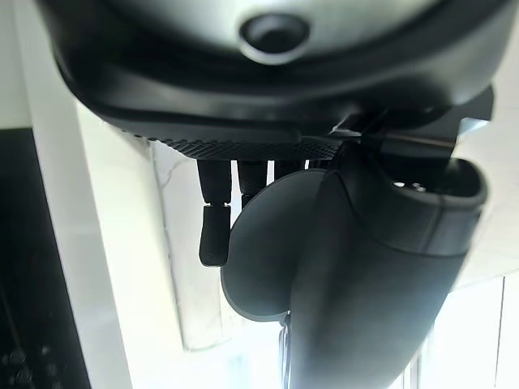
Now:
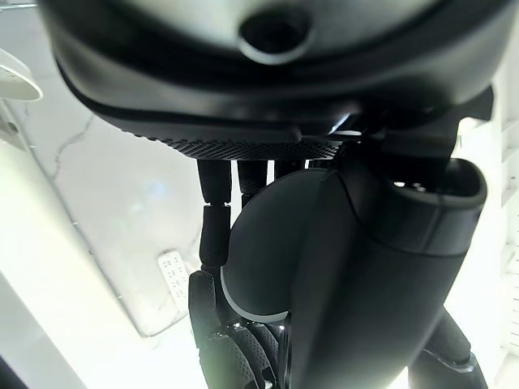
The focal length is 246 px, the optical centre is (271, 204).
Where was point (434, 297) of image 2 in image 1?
on the gripper
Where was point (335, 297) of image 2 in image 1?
on the gripper
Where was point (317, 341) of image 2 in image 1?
on the gripper
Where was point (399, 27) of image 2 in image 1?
on the gripper
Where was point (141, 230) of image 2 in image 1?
hidden
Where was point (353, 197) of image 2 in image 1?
on the gripper
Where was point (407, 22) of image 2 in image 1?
on the gripper
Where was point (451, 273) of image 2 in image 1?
on the gripper
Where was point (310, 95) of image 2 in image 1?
on the gripper
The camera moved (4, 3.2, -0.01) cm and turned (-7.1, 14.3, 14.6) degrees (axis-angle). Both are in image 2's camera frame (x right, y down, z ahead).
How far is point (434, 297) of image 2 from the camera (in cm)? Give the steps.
In image 1: it moves with the camera, so can't triangulate
Depth ≈ 6.4 cm
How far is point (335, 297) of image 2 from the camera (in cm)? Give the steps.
In image 1: it moves with the camera, so can't triangulate
Depth ≈ 7.0 cm
